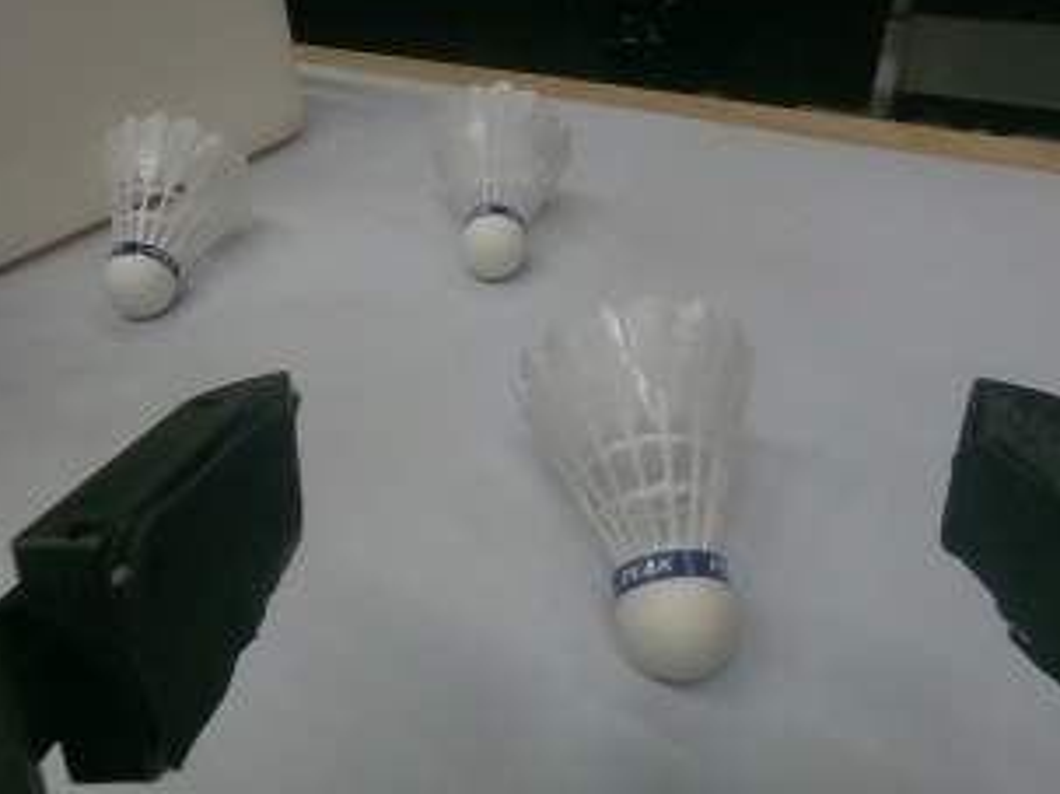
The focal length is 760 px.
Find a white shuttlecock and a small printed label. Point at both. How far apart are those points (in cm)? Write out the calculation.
White shuttlecock: pixel (634, 379), depth ≈ 18.0 cm
Small printed label: pixel (676, 561), depth ≈ 16.3 cm
Gap across the image ≈ 4.0 cm
Depth gap = 18.0 - 16.3 = 1.7 cm
Straight-line distance = √(gap across the image² + depth gap²) = √(4.0² + 1.7²) = 4.3 cm
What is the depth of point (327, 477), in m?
0.226
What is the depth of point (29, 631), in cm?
6.0
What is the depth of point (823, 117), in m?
0.494
